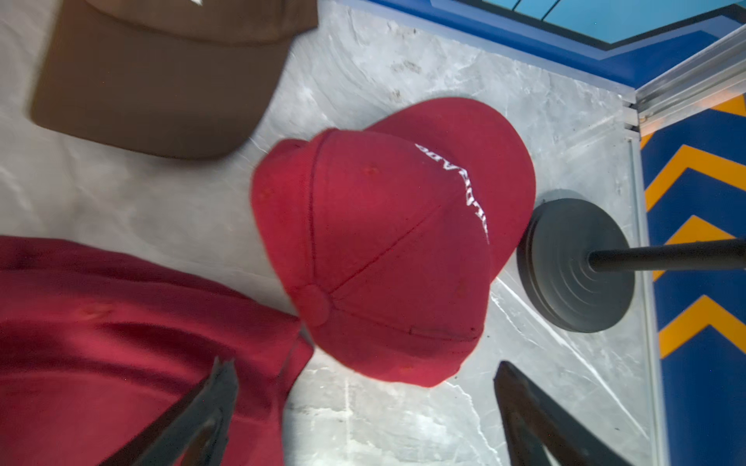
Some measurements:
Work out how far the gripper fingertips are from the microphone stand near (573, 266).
About 22.4 cm.
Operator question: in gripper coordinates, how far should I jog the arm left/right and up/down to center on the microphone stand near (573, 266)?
18.0 cm to the right, 4.2 cm down.
